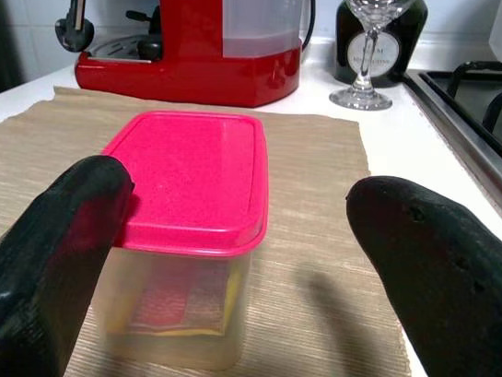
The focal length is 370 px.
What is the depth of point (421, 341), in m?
0.08
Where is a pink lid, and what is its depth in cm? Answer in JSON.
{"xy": [196, 165], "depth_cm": 13.7}
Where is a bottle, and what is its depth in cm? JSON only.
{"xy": [397, 40], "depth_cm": 42.4}
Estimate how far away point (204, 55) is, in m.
0.38
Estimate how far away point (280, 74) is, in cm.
40.6
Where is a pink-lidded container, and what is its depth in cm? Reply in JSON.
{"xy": [169, 300], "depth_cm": 12.3}
